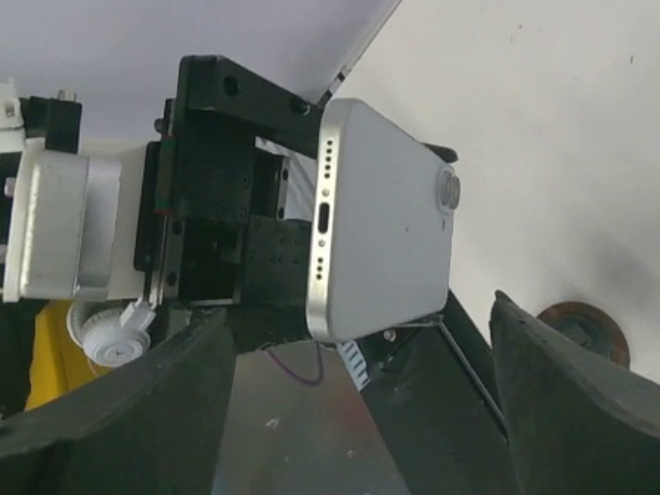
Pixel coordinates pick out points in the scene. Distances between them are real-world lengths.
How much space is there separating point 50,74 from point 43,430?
2.372ft

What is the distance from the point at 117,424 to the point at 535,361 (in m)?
0.069

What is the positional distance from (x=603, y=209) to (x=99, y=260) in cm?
44.3

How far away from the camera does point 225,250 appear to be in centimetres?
24.0

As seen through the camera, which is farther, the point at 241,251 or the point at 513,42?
the point at 513,42

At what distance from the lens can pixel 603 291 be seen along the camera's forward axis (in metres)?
0.481

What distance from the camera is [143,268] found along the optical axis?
21.7 cm

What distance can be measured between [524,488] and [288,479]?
66.3 cm

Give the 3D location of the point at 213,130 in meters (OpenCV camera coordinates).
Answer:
(-0.045, -0.045, 0.227)

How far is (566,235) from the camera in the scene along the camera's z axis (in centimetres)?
51.2

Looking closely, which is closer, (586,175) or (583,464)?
(583,464)

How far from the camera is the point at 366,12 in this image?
30.62 inches

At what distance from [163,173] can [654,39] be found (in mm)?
460

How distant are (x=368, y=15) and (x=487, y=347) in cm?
48.3

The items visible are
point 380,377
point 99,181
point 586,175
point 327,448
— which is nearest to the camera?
point 99,181

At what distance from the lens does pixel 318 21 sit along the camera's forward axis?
2.507ft

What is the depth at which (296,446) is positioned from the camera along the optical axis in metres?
0.723

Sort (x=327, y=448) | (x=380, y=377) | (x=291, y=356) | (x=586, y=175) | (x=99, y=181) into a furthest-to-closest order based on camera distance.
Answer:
(x=291, y=356), (x=327, y=448), (x=380, y=377), (x=586, y=175), (x=99, y=181)

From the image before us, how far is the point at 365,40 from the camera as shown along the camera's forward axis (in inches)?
30.95

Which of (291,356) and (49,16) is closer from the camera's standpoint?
(49,16)

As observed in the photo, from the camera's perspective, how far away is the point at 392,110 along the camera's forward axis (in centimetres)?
69.3

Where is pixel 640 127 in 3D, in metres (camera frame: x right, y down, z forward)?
(0.268, -0.103, 0.477)

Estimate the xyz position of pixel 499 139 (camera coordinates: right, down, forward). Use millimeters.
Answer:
(174, -110, 578)
